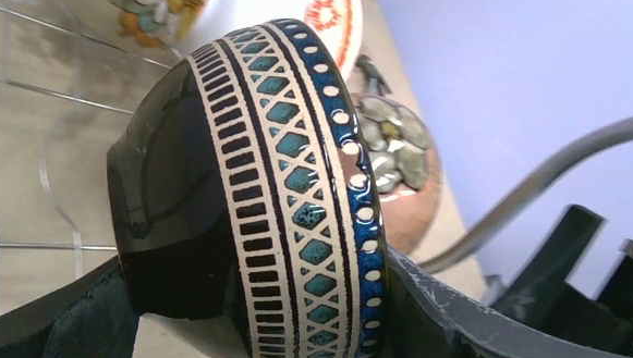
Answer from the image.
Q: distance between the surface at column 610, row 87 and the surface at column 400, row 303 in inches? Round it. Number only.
26
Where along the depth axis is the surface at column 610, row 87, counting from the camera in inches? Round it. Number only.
25
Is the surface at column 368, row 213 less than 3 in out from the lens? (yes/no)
no
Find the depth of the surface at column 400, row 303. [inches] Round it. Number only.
5
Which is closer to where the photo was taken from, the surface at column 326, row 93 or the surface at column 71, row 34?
surface at column 326, row 93
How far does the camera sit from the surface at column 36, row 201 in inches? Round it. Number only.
10
